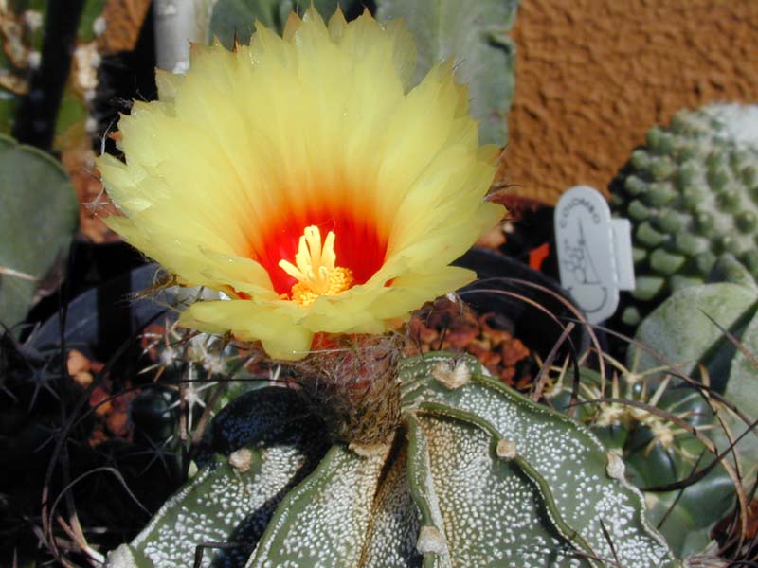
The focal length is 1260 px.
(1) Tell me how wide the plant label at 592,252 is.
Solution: 1.8 cm
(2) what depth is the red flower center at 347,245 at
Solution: 21.7 cm
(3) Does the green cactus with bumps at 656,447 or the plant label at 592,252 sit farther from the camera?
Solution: the plant label
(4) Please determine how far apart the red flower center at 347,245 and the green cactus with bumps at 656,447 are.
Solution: 7.4 cm
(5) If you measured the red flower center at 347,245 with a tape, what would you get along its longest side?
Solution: 2.3 cm
